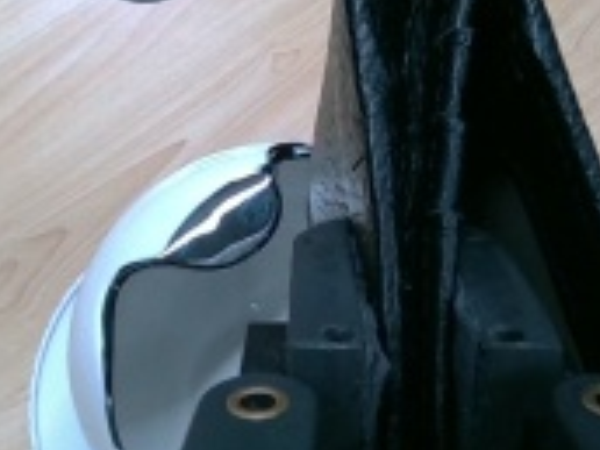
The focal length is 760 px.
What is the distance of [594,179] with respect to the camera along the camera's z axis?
0.303 feet

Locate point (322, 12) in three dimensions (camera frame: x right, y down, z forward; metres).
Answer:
(0.013, -0.117, 0.421)

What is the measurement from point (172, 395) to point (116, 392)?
0.245ft

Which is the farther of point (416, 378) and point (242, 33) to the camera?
point (242, 33)

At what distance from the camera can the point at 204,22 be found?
41.0 centimetres

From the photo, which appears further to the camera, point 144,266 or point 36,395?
point 36,395

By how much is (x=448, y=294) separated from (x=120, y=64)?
0.34 m

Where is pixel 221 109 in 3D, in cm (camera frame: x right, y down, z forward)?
(-3.9, -5.8, 38.3)

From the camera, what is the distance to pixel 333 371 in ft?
0.25

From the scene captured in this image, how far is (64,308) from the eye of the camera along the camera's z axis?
1.029 ft

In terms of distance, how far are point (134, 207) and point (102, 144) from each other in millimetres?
145

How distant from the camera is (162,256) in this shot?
0.693ft

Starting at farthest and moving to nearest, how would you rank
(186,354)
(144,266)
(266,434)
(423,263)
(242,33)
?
(242,33) → (186,354) → (144,266) → (423,263) → (266,434)

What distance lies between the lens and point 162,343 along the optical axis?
10.36 inches

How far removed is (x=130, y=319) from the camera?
0.22m

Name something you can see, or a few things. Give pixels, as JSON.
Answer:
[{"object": "folded case", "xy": [448, 85]}]

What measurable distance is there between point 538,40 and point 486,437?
2.01 inches

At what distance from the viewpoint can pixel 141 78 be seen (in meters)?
0.39
